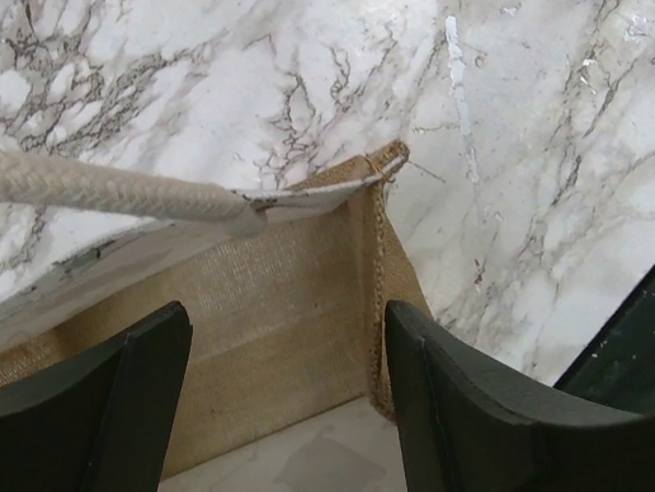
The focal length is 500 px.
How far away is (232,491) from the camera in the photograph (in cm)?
26.0

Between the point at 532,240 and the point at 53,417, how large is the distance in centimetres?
26.5

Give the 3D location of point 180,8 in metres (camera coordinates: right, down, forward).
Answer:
(-0.082, -0.132, 0.275)

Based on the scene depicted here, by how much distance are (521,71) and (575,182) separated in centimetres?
6.8

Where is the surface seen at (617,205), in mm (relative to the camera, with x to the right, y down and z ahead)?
(161, -22, 280)

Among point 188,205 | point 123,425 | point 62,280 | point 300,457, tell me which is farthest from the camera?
point 300,457

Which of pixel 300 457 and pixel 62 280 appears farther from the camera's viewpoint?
pixel 300 457

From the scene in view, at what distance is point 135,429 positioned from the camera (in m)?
0.102

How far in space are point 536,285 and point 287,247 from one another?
143 mm

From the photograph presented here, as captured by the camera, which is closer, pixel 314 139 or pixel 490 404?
pixel 490 404

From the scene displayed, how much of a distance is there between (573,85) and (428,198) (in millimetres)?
98

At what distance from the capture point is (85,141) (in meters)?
0.285

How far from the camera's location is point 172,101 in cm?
28.1

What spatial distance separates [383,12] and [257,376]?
0.718 ft

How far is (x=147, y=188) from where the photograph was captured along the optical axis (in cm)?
10.6

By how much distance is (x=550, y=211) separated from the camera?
281mm

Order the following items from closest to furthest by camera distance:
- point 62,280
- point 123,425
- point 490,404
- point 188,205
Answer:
1. point 490,404
2. point 123,425
3. point 188,205
4. point 62,280

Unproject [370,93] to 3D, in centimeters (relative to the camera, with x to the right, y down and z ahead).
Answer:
(2.3, -8.4, 27.7)

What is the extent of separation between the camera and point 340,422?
278 millimetres

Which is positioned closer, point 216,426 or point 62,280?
point 62,280

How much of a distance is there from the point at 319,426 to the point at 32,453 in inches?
9.26

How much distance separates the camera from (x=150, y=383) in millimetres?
112

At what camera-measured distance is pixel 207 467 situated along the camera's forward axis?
0.969ft
